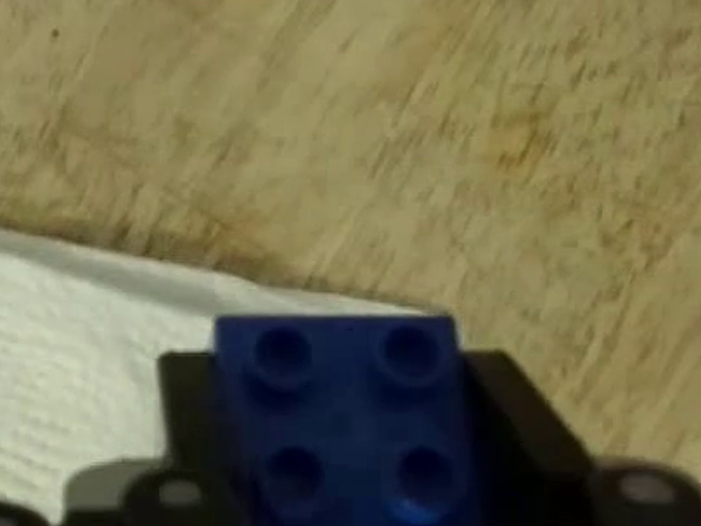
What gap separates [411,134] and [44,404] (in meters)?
0.099

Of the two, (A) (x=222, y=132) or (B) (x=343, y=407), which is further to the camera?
(A) (x=222, y=132)

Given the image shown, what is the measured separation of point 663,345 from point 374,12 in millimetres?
98

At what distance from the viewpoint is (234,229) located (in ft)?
0.912

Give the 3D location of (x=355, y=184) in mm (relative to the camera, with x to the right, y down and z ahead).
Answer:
(1, -17, 284)

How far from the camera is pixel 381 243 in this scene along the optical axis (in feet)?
0.935

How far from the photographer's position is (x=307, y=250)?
28.1 cm

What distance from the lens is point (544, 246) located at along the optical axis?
293 mm

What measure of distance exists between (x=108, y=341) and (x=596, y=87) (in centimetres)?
12.0

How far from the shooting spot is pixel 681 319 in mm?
299

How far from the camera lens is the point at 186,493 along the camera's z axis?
0.416 ft

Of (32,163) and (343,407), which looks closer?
(343,407)

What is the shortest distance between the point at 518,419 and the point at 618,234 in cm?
14.6

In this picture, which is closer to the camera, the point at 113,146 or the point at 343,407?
the point at 343,407

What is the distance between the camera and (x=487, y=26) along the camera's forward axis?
0.944ft

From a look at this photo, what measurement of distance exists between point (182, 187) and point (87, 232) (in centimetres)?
2.3

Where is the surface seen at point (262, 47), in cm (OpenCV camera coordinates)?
(-2.0, -4.7, 28.0)

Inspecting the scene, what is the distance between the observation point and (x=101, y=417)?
266 mm

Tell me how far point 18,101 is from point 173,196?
40 millimetres

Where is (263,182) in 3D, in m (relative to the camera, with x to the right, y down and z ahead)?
(-0.019, -0.018, 0.280)

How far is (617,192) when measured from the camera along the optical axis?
0.295 m
